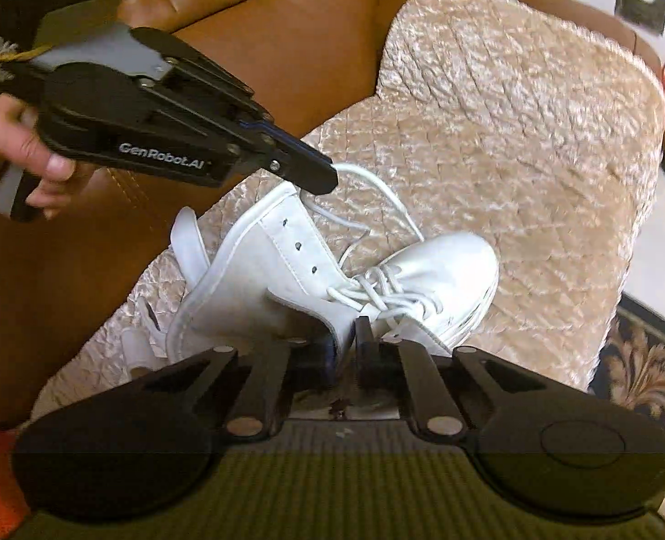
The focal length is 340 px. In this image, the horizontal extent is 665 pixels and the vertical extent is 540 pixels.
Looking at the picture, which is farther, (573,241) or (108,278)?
(108,278)

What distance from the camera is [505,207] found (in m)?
0.394

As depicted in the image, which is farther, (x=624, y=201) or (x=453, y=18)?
(x=453, y=18)

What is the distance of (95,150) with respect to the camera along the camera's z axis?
0.074 meters

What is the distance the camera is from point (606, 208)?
1.202ft

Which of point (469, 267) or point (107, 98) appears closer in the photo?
point (107, 98)

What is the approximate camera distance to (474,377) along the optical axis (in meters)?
0.073

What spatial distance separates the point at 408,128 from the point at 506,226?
0.243 m

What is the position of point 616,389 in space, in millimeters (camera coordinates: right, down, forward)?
(680, 300, 571)

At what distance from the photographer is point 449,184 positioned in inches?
16.90

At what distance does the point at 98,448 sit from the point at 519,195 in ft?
1.576

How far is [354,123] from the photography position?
1.770 feet

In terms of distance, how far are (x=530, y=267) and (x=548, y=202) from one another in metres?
0.116

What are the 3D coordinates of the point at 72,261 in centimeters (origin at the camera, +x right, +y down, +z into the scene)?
(-38.2, -0.8, 39.1)

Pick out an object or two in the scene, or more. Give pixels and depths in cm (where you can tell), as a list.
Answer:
- white lace (389, 197)
- quilted sofa cover (502, 129): 48.3 cm
- white high-top shoe (443, 265): 27.6 cm

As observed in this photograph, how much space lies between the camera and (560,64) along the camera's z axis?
0.388 meters

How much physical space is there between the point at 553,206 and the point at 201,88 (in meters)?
0.437

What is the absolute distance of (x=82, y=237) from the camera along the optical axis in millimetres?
393
